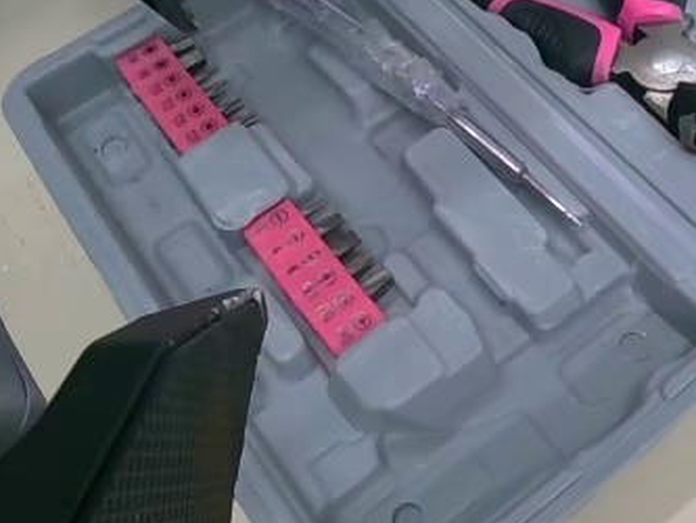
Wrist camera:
- the point at (481, 74) distance from lens: 0.238 meters
- 3D dist the point at (262, 5) to the point at (550, 469): 0.177 meters
- estimated depth of the point at (13, 390): 0.431 meters
- Euclidean distance the point at (481, 74) to the point at (153, 99): 0.098 meters
